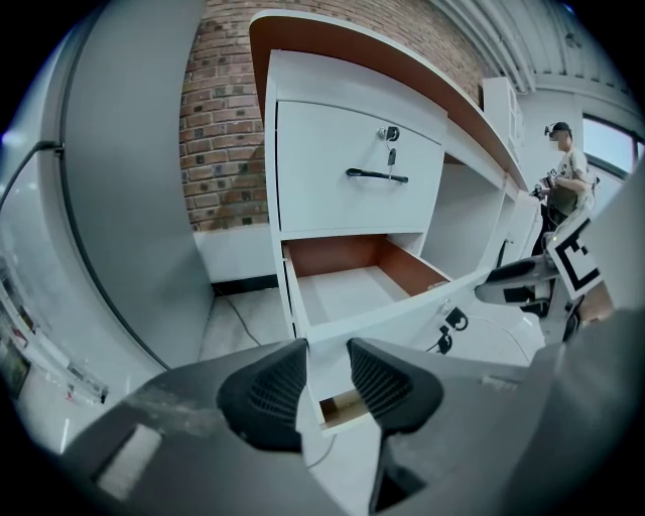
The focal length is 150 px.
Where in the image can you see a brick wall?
[223, 122]

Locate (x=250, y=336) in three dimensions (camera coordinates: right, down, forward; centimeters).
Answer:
(-30.6, 29.4, 53.7)

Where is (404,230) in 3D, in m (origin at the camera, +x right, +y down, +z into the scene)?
(0.153, -0.064, 0.277)

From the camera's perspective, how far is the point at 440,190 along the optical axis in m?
0.642

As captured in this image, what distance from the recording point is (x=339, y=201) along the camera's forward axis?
212mm

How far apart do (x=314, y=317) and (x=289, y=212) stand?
18.3 cm

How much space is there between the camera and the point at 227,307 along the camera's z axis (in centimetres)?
64.9

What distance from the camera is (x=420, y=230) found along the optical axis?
0.959ft

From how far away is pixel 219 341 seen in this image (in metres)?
0.490

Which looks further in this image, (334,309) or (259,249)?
(259,249)

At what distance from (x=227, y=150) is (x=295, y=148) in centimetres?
58.5

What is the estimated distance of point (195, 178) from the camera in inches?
18.86

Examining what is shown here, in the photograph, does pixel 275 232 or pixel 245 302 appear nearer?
pixel 275 232

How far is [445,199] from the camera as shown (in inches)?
24.66

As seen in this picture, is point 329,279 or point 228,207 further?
point 228,207

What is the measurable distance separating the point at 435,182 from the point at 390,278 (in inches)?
9.53

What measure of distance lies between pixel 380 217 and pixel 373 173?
78 millimetres

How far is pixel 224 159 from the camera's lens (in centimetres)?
49.0
